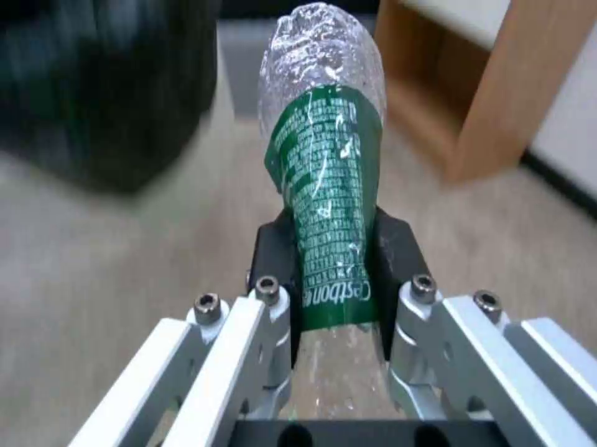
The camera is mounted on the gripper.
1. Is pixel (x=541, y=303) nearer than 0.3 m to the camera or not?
No.
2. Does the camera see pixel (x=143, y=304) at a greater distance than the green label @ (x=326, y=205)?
Yes.
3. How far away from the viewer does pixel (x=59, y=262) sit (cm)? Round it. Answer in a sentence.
Pixel (x=59, y=262) lies at roughly 54 cm from the camera.
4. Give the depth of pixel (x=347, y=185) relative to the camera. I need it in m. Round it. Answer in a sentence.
Pixel (x=347, y=185) has a depth from the camera of 0.11 m.
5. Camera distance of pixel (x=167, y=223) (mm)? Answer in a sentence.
Pixel (x=167, y=223) sits 640 mm from the camera.
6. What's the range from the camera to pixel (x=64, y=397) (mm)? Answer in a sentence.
The depth of pixel (x=64, y=397) is 415 mm.
